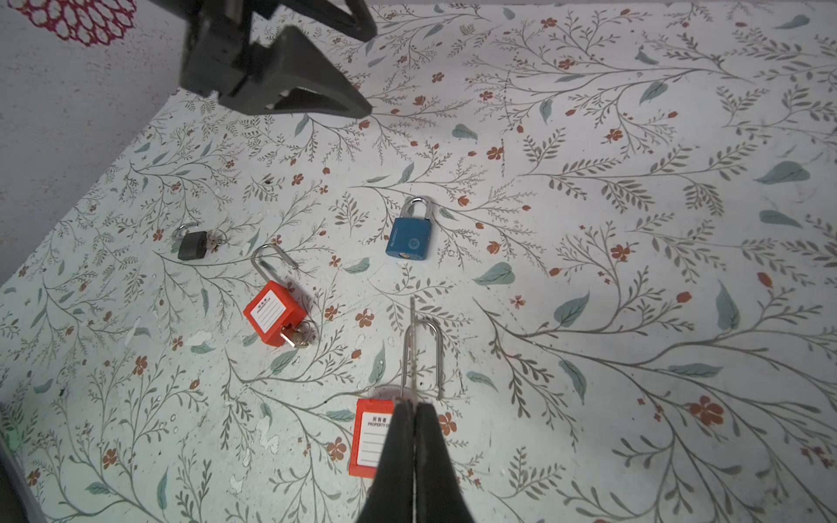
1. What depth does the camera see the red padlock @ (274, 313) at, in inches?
10.5 in
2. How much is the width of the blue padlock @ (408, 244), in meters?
0.037 m
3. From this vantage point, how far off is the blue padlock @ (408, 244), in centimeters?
26.8 cm
